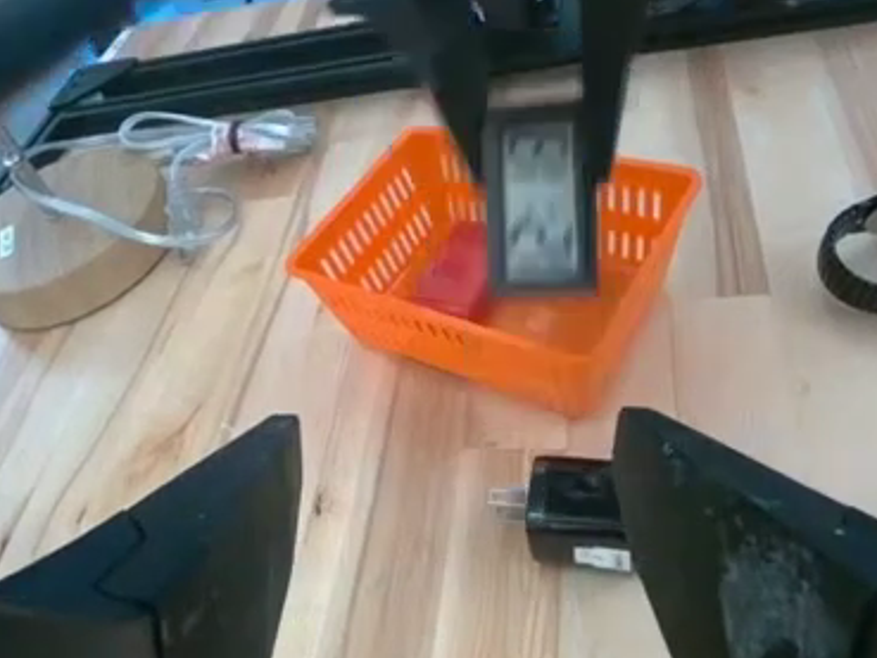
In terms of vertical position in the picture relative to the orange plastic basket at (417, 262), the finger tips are further down.
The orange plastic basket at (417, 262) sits 31 centimetres from the gripper's fingertips.
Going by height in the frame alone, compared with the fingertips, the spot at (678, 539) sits lower.
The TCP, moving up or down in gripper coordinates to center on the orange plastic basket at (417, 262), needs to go 6 centimetres down.
